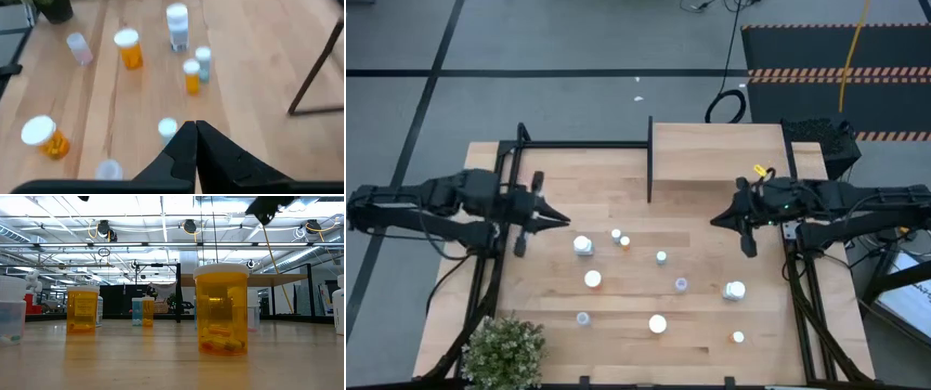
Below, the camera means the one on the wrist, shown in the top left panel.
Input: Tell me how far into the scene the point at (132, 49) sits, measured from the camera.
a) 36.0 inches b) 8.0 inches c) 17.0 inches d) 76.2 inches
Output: c
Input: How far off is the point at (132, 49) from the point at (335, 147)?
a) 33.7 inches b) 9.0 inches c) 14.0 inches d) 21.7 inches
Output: c
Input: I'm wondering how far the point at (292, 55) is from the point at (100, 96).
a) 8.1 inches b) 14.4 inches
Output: b
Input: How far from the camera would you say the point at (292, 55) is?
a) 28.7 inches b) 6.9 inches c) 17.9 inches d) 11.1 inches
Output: c
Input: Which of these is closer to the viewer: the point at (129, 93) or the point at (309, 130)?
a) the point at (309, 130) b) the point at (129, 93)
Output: a
